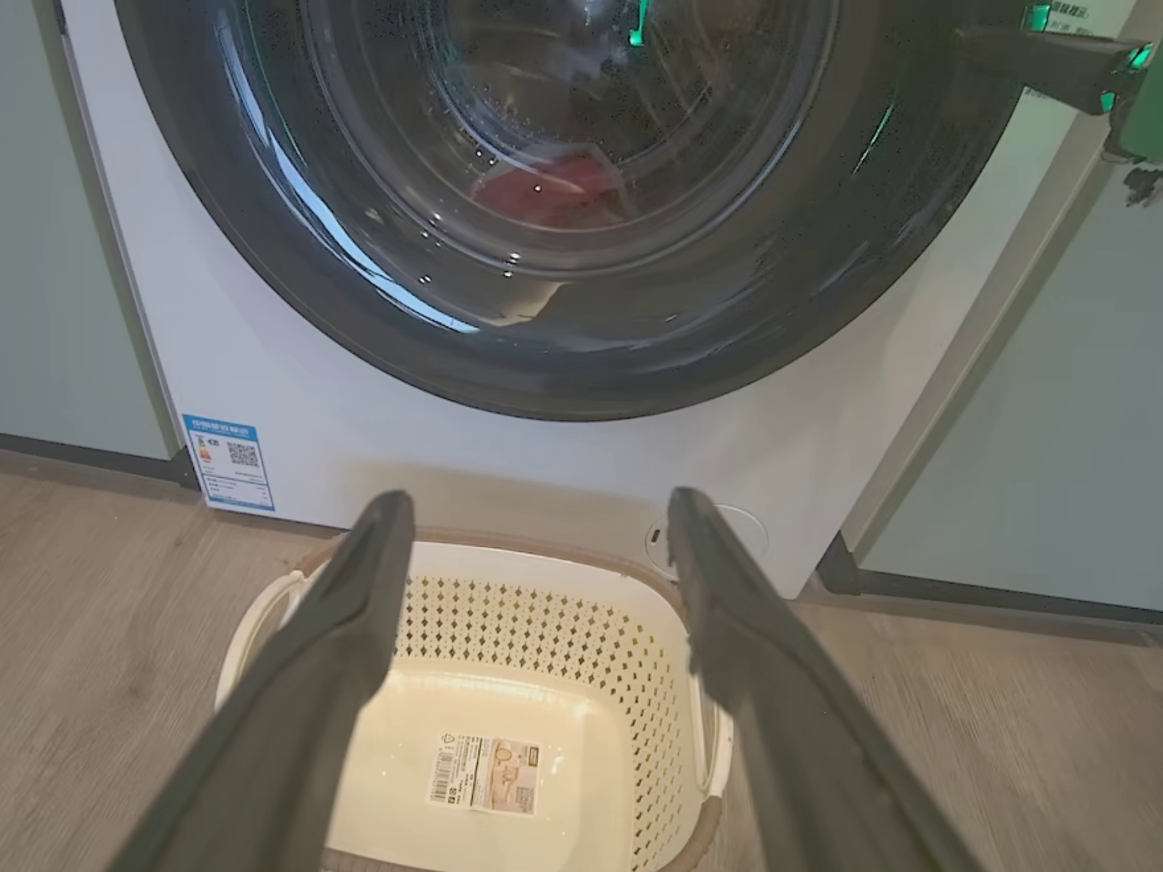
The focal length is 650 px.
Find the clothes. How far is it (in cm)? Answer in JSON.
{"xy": [554, 186], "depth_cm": 43.6}
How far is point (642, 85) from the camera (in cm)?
39.2
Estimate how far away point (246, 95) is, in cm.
39.5
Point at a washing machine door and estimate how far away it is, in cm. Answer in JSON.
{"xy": [579, 366], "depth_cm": 46.3}
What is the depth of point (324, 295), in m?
0.46
